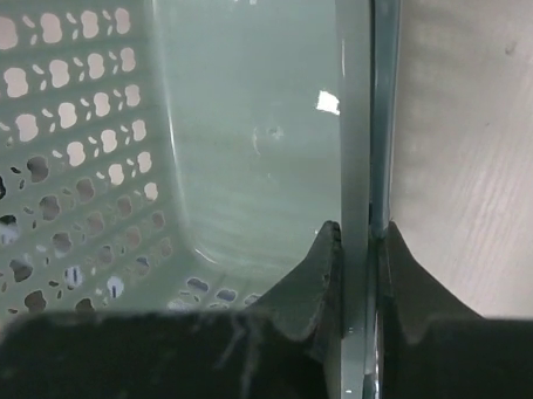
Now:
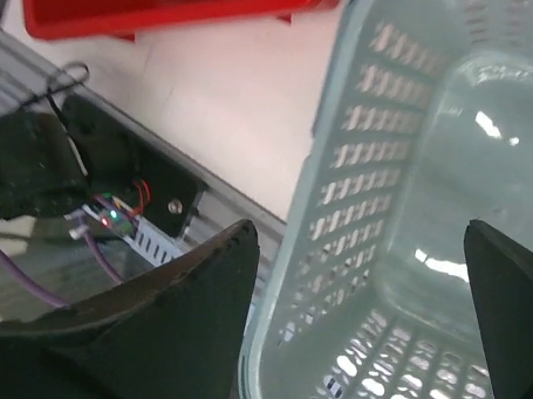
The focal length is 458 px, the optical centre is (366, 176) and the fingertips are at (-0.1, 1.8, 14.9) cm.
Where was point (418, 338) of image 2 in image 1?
[248, 292]
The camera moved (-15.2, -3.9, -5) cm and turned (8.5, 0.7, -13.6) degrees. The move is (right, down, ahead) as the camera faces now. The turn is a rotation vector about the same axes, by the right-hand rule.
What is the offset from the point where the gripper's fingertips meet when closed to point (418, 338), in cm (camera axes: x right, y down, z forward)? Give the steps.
In image 1: (248, 292)
Lens distortion: small
Without the rotation = (248, 292) rotated by (-8.5, -0.7, 13.6) degrees = (203, 334)
Shift in x = 203 - 418 = -215 px
Pixels from centre = 203 - 366 = -163 px
Depth = (focal length * move right - pixels from centre * move ahead) / shift = (458 * (-15.2) - (-163) * (-5)) / (-215) = (-6961.6 - 815) / (-215) = -7776.6 / (-215) = 36.2 cm
Right of the camera = (x - centre x) * depth / focal length = (418 - 366) * 36.2 / 458 = 4.1 cm
Down from the camera = (y - centre y) * depth / focal length = (338 - 176) * 36.2 / 458 = 12.8 cm
From the fingertips = (right, down, depth) - fingertips = (4.1, 12.8, 36.2) - (-0.1, 1.8, 14.9) = (4.2, 11.0, 21.3) cm
If I closed now, would that point be between the fingertips? no
